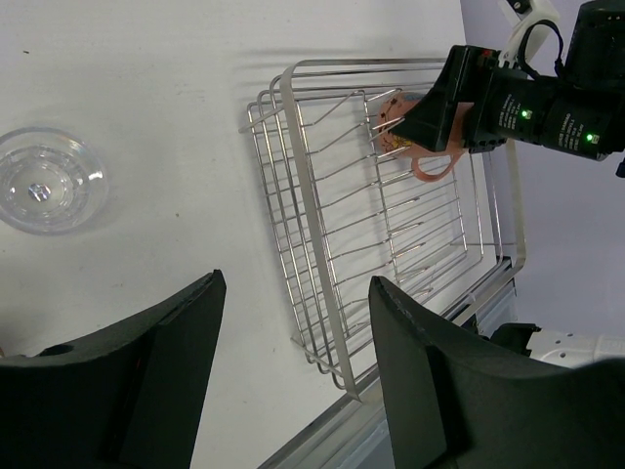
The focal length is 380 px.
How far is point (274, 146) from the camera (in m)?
0.412
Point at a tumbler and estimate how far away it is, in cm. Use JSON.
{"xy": [44, 180], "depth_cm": 27.9}
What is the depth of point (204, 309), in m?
0.123
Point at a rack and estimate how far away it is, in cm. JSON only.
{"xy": [322, 253], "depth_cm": 32.4}
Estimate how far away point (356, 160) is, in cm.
48.9
